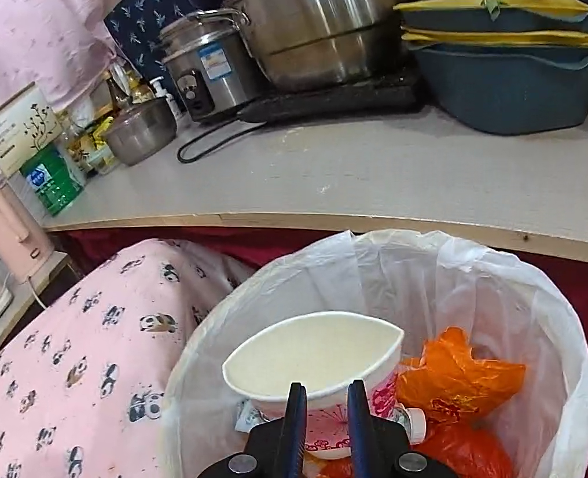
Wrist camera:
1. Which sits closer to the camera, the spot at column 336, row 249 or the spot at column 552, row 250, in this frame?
The spot at column 552, row 250.
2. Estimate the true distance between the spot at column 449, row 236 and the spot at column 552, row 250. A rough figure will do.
3 inches.
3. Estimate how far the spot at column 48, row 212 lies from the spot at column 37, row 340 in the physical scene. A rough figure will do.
24 inches.
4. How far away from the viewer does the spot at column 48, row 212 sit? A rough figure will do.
34 inches.
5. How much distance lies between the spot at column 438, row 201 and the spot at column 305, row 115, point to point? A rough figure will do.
12 inches.
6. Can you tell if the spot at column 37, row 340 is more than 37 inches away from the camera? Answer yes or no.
No.
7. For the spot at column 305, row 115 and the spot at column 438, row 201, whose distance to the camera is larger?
The spot at column 305, row 115.
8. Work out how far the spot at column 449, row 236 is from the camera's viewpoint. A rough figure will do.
9 inches.
